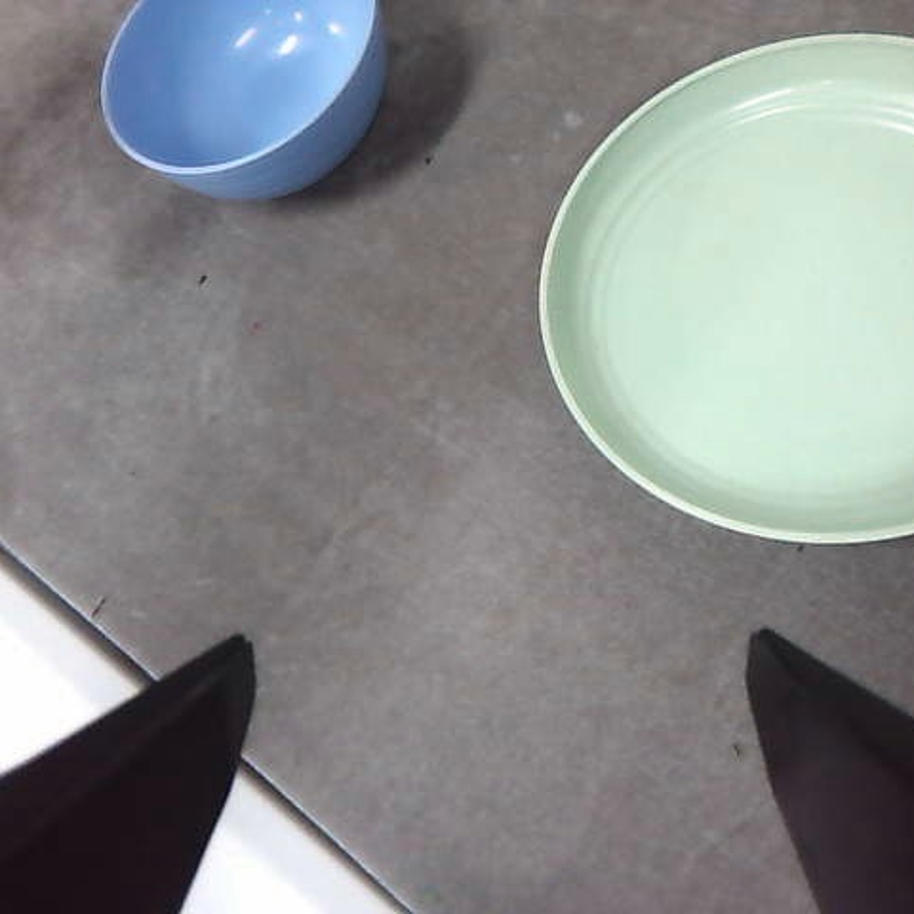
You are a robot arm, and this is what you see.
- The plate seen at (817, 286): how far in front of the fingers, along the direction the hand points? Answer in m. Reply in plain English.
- Measured along the approach axis, the fingertips are short of the plate seen at (817, 286) by 0.223 m.
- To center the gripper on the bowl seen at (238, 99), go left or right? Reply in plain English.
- To center on the bowl seen at (238, 99), the arm must translate left.
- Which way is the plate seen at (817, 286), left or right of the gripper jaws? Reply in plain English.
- From the hand's current position, the plate seen at (817, 286) is to the right.
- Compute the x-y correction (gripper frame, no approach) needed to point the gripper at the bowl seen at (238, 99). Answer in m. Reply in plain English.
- The in-plane displacement from the gripper axis to the bowl seen at (238, 99) amounts to 0.132 m left and 0.081 m up.
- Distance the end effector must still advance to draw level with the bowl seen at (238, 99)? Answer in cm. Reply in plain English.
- The forward distance from the fingertips along the gripper's axis to the bowl seen at (238, 99) is 36.7 cm.
